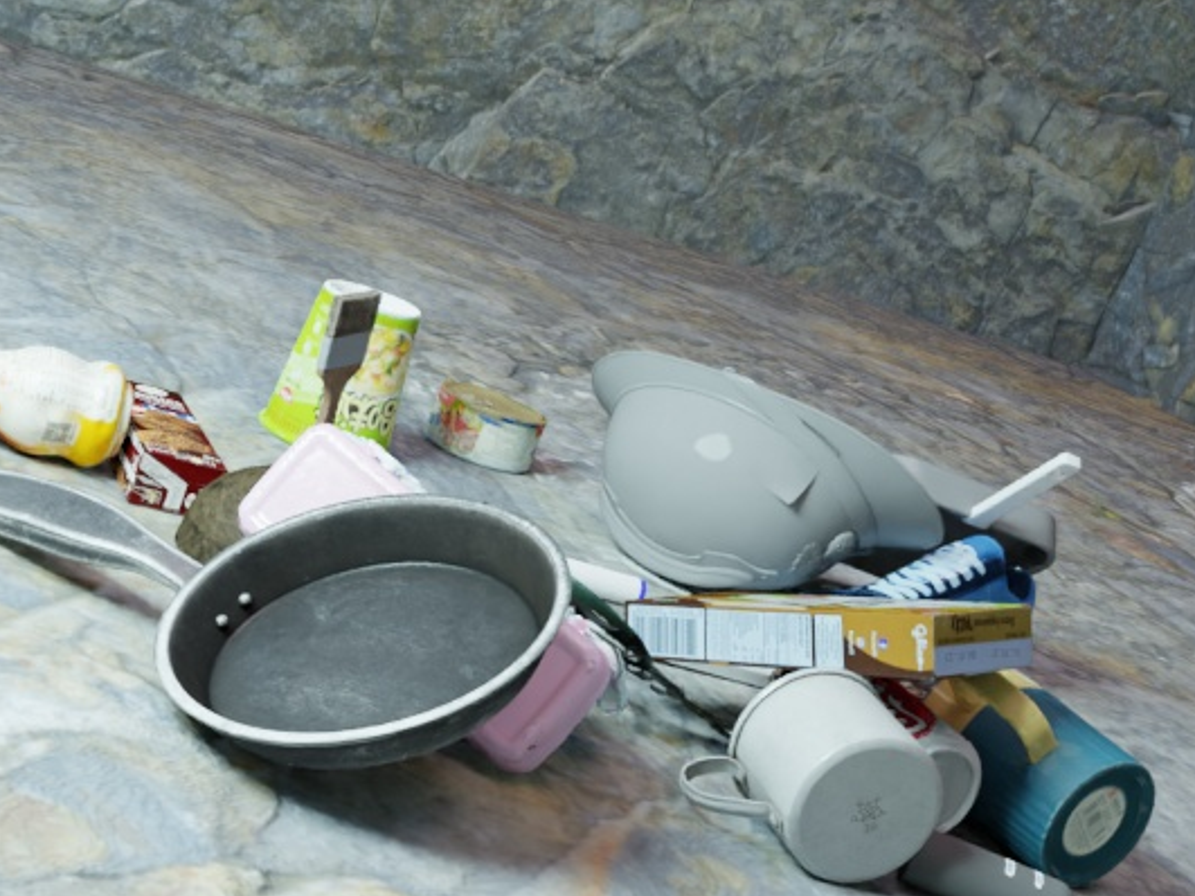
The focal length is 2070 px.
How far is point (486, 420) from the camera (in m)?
1.53
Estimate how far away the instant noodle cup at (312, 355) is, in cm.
142.7
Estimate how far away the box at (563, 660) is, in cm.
103.7
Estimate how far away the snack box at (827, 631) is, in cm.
109.5
